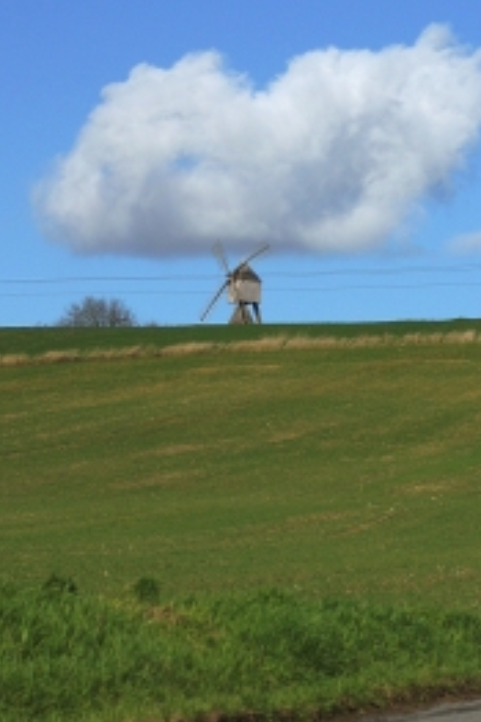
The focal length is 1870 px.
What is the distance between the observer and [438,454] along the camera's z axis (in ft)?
199

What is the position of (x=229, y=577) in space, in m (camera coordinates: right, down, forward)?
(-0.17, 3.43, 29.99)

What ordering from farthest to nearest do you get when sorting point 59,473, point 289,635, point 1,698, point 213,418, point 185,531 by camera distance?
point 213,418 > point 59,473 > point 185,531 > point 289,635 > point 1,698

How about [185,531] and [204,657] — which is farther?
[185,531]

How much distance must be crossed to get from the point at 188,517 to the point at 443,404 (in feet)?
97.1

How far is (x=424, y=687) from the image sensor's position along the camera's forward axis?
1618cm

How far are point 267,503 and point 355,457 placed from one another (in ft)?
41.9

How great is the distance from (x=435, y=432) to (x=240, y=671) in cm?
5094

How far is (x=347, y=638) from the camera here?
1709cm

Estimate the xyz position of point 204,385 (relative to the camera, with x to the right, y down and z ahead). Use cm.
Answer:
(-151, 104, 7971)

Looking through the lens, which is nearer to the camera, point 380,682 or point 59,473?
point 380,682

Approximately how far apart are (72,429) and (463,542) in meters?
30.6

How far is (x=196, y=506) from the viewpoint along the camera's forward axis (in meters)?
47.2

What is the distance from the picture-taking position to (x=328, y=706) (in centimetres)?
1494

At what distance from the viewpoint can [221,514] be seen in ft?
148

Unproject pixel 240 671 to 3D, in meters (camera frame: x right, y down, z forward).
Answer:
(0.00, 2.56, 15.71)

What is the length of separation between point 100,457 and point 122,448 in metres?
2.18

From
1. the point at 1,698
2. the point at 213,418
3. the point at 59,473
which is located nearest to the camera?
the point at 1,698

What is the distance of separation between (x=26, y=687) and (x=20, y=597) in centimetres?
238

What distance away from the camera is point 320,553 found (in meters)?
35.5

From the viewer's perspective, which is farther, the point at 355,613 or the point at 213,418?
the point at 213,418

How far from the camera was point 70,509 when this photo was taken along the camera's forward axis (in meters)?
47.6

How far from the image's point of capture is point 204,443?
63.5 meters
